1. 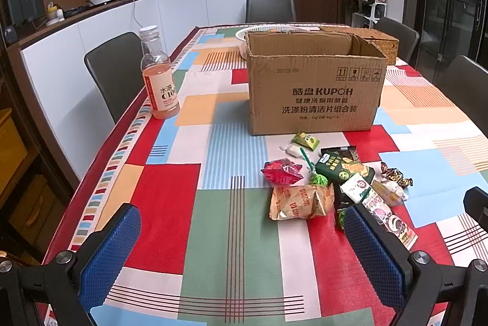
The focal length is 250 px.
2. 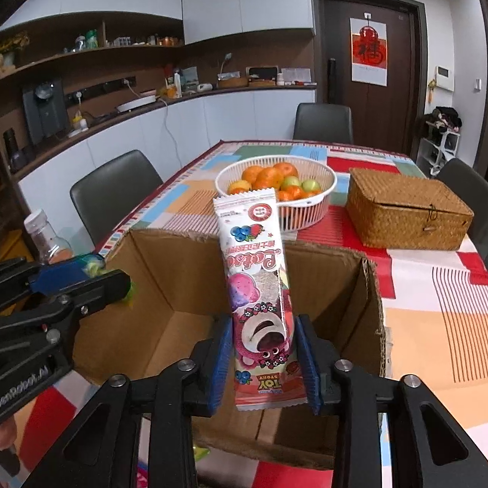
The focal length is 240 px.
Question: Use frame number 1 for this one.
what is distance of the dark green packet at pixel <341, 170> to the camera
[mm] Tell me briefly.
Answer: Maybe 318 millimeters.

